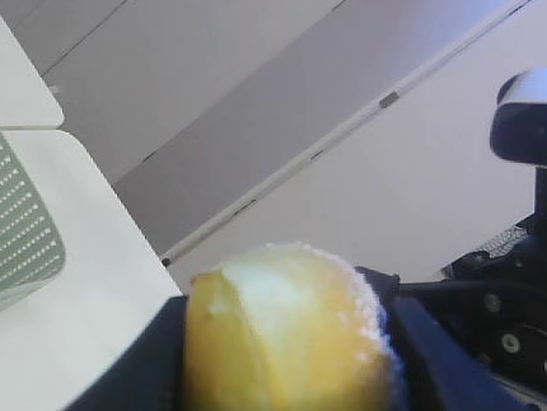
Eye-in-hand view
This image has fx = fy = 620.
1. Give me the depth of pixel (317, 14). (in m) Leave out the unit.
1.57
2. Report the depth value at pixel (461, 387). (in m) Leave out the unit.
0.09
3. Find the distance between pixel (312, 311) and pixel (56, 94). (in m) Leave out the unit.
1.85
